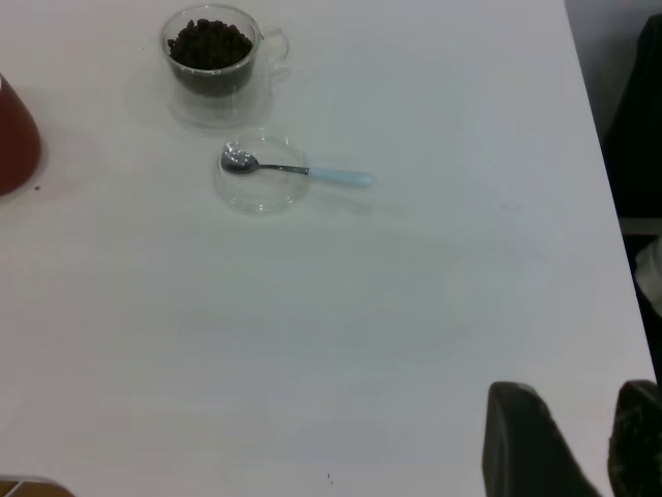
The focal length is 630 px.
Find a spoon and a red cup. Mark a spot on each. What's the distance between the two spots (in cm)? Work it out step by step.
Spoon: at (238, 161), depth ≈ 56.4 cm
Red cup: at (19, 134), depth ≈ 51.5 cm
Difference across the image ≈ 17.1 cm
Depth difference = 56.4 − 51.5 = 4.9 cm
Distance = √(difference across the image² + depth difference²) = √(17.1² + 4.9²) = 17.8 cm
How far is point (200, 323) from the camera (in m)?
0.489
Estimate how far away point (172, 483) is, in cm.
43.1
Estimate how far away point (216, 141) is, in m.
0.580
